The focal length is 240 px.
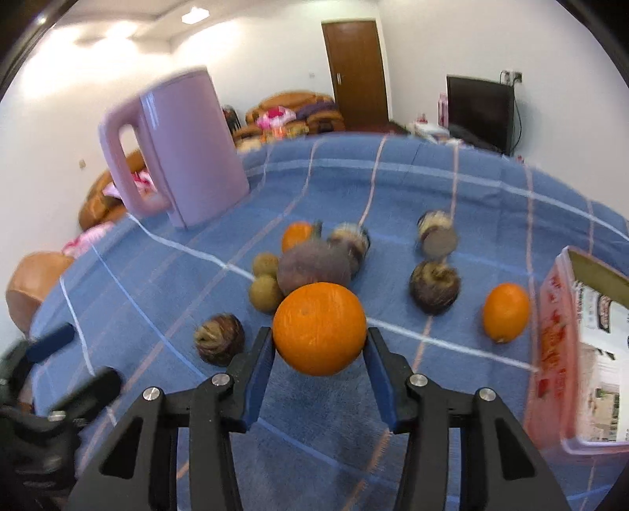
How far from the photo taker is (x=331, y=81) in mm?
3045

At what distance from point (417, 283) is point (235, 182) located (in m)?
0.283

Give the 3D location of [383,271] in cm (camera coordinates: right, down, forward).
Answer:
(5.4, 0.1, 19.1)

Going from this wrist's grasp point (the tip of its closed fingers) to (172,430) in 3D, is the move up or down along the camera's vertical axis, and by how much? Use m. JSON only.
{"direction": "down", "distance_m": 0.016}

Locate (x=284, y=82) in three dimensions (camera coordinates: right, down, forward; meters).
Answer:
(-0.537, -3.069, 3.028)

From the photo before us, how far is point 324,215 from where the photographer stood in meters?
0.259

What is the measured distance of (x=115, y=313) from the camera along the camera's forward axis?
20.1cm

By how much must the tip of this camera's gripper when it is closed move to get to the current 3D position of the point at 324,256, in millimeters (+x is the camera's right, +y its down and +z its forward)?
(4, -45, 21)

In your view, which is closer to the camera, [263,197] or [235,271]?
[235,271]

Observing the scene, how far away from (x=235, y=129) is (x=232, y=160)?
3.915 metres

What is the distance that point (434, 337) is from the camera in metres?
0.141

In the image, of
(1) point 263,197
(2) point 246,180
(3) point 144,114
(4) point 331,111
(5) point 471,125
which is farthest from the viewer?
(4) point 331,111

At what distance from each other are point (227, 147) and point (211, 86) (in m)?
0.097

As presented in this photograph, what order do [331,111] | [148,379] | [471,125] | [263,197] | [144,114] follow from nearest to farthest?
[148,379] < [144,114] < [263,197] < [471,125] < [331,111]

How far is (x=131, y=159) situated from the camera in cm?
184.5

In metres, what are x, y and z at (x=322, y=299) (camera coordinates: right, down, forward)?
(0.002, 0.013, 0.105)

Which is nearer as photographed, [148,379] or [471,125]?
[148,379]

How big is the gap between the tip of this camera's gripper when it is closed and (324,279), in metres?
0.036

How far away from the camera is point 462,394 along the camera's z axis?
66mm

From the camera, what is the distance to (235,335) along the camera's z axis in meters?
0.149

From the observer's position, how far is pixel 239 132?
276.3cm

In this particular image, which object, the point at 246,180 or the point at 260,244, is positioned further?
the point at 246,180

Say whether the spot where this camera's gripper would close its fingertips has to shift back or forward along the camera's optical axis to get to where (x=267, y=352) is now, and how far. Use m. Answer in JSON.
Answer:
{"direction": "back", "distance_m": 0.031}

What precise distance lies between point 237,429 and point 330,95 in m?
4.320

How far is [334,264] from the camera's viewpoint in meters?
0.151

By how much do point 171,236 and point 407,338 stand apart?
32.4 centimetres

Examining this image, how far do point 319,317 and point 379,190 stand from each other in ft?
0.640
